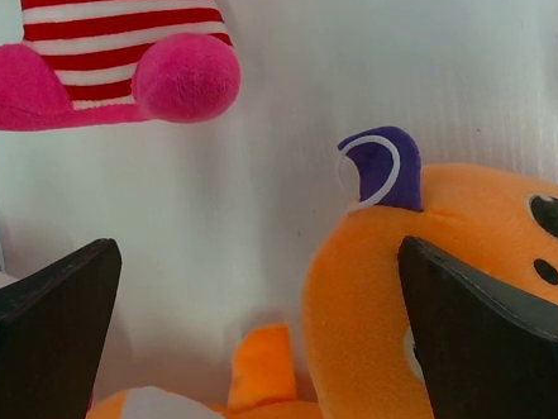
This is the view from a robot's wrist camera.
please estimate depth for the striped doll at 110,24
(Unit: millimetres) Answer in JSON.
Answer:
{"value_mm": 182}
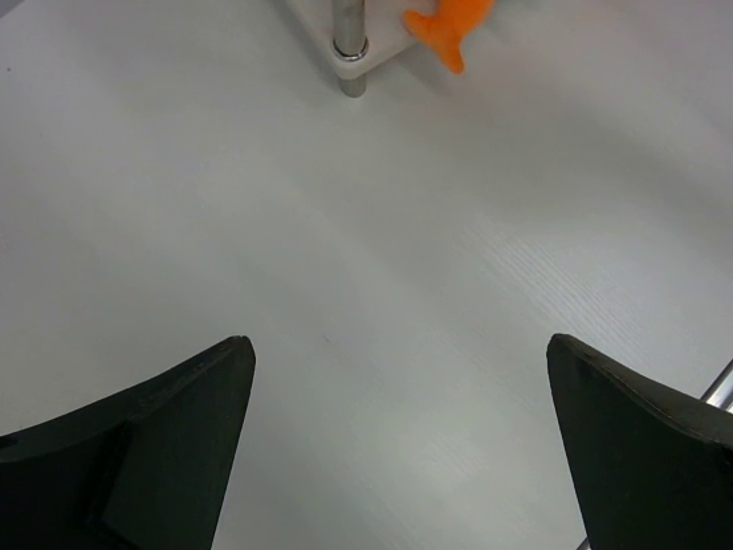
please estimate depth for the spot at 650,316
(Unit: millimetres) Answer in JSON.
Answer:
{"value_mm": 449}
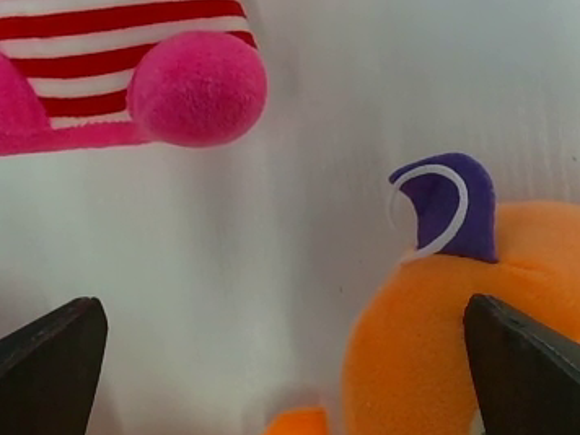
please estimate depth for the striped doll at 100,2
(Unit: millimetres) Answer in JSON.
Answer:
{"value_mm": 187}
